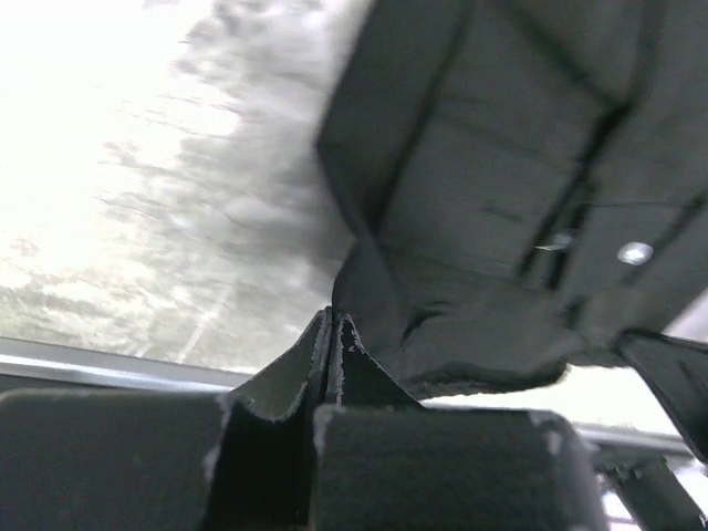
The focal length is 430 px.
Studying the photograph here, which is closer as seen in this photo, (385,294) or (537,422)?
(537,422)

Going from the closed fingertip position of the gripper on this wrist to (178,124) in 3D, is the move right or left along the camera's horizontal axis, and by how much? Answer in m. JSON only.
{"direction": "left", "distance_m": 0.048}

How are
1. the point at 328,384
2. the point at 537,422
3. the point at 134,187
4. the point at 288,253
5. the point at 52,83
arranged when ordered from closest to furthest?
the point at 537,422 < the point at 328,384 < the point at 52,83 < the point at 134,187 < the point at 288,253

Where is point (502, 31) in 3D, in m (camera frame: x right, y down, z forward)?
(0.049, -0.077, 0.140)

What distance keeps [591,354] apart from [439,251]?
158 mm

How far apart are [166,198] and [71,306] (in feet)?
0.207

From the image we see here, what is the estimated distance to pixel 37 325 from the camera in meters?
0.169

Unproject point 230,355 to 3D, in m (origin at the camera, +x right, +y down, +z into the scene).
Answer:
(-0.059, 0.042, 0.208)

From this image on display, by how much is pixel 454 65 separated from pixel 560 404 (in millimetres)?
296

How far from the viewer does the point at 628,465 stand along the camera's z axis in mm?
461

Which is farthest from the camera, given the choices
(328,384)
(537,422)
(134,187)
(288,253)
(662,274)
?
(662,274)

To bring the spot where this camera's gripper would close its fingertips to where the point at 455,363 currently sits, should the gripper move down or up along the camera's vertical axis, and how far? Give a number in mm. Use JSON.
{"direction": "down", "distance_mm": 36}

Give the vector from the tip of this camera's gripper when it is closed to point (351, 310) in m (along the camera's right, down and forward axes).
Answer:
(0.005, 0.001, 0.044)

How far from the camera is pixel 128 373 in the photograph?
0.196 m

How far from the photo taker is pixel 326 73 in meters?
0.134

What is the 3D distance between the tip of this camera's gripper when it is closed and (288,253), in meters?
0.041

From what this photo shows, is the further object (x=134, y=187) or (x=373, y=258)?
(x=373, y=258)

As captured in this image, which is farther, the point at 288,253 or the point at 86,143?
the point at 288,253

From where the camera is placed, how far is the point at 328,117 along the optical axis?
0.143m

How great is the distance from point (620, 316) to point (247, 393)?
0.836ft

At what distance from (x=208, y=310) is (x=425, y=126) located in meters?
0.116

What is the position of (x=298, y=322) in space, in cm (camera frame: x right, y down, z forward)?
(-2.6, 2.5, 20.4)

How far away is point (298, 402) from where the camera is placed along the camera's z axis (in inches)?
2.85

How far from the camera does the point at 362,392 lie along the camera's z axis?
0.263 feet

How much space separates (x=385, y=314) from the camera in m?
0.198

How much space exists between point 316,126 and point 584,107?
10.4 centimetres

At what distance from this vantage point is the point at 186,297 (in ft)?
0.583
